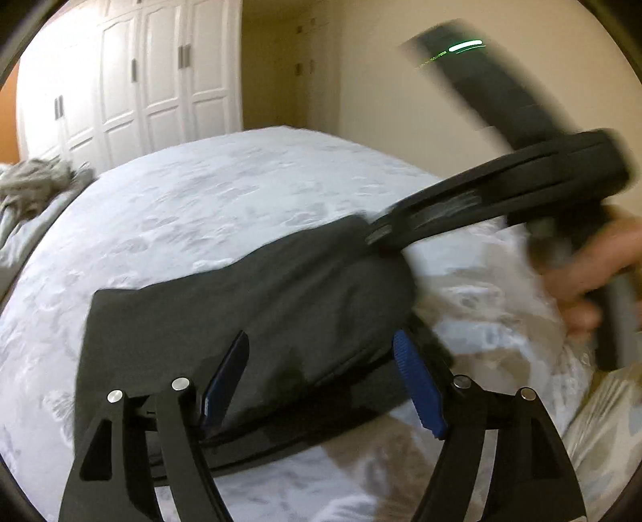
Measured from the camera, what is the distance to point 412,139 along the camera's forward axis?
1.759 m

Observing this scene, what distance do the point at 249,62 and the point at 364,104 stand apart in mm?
2332

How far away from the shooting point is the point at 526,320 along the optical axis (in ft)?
0.682

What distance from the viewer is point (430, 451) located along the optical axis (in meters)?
0.125

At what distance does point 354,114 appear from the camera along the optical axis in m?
2.268

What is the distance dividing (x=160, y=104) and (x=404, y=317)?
7.273ft

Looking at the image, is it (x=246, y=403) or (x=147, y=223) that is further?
(x=147, y=223)

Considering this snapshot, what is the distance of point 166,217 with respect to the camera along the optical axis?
1.310ft

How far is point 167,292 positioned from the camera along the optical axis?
202 mm

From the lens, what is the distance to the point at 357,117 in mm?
2241

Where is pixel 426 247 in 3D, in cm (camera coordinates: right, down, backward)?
(13.9, -2.9, -31.3)

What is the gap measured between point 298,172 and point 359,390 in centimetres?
51.6

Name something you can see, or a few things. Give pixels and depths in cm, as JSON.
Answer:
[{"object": "beige wall", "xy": [381, 100], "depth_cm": 186.4}, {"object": "white patterned bed cover", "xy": [225, 193], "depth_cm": 46.9}]

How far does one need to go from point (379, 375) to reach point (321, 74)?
3434 millimetres

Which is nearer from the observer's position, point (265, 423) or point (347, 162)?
point (265, 423)

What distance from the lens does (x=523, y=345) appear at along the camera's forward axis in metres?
0.183

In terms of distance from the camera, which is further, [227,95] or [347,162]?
[227,95]

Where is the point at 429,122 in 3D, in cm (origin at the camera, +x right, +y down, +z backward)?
(81.9, -113.5, -154.4)
